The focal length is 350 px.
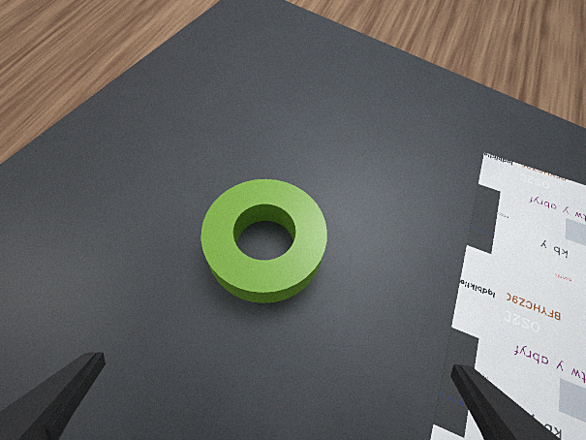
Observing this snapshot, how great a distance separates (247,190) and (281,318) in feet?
0.228

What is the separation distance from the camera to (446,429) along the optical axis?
0.520 ft

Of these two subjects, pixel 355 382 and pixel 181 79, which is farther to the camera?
pixel 181 79

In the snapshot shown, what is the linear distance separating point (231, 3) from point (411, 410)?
0.325 meters

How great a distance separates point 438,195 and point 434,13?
19.4 cm

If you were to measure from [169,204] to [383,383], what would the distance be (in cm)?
14.9

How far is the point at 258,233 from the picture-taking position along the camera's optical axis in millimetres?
200

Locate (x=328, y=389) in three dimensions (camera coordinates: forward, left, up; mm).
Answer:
(164, -16, -78)

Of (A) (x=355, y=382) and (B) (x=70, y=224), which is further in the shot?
(B) (x=70, y=224)

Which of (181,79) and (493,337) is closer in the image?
(493,337)

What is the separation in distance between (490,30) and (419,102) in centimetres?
11.8

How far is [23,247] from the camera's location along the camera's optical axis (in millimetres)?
189

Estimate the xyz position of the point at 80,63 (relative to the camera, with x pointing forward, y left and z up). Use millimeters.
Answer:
(259, 158, 116)

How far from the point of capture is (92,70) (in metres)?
0.257

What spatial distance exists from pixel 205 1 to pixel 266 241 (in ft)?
0.772

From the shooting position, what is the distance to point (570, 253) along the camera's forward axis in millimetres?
203

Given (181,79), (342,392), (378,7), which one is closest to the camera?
(342,392)

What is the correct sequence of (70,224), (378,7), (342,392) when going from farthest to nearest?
(378,7) > (70,224) > (342,392)

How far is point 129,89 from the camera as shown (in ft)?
0.812

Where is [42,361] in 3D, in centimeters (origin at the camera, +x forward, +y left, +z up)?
(16.3, 11.7, -6.6)

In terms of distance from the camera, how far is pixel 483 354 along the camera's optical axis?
0.175 meters

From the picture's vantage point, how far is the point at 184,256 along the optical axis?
0.191 metres

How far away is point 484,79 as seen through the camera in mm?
272
